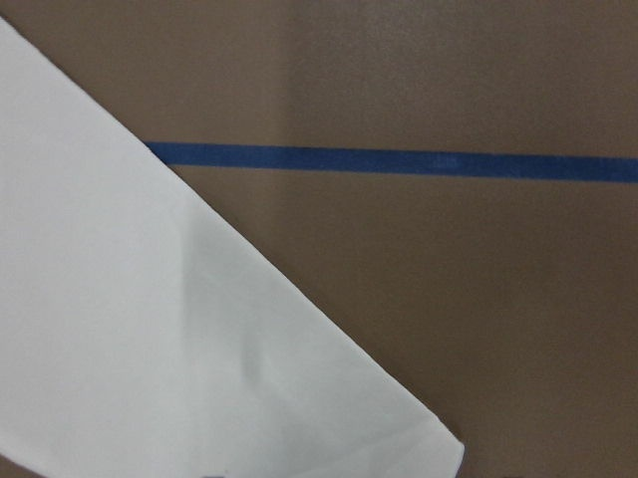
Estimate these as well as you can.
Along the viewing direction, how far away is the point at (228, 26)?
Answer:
20.5 cm.
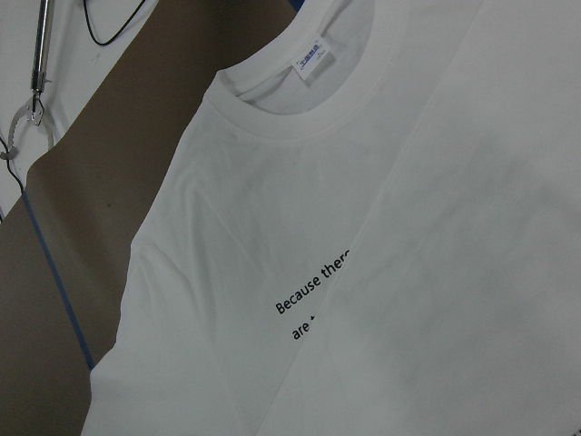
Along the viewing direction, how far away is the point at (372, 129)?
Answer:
30.0 cm.
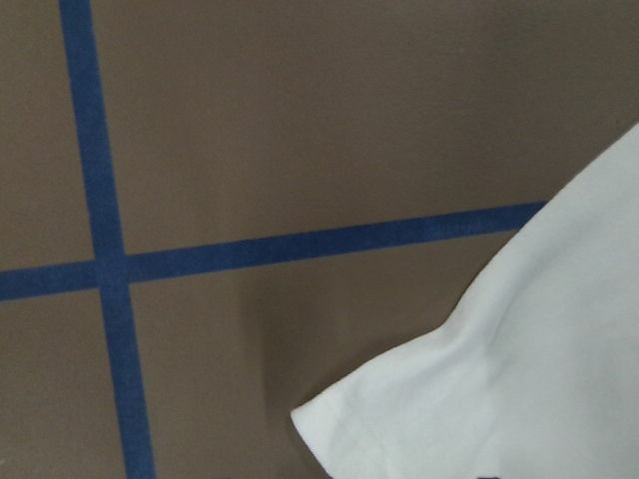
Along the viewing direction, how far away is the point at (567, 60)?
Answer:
18.6 cm.
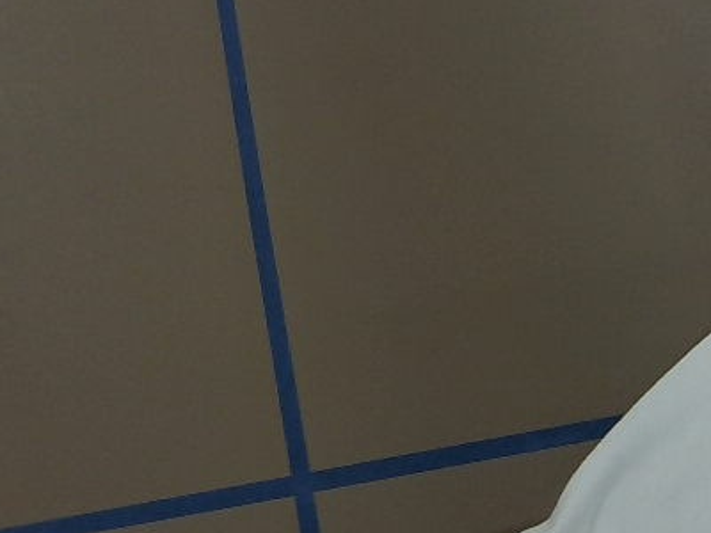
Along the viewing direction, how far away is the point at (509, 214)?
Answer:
42.5 cm.
